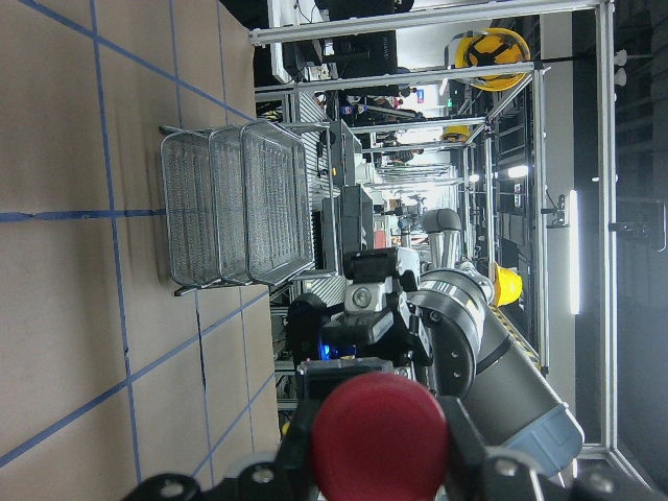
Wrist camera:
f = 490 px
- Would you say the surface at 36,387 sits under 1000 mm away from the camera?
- yes
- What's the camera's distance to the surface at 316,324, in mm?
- 334 mm
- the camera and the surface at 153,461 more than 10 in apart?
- yes
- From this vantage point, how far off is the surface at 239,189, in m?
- 0.807 m
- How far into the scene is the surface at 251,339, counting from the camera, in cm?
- 115.4 cm
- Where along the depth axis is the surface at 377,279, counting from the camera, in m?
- 0.312 m
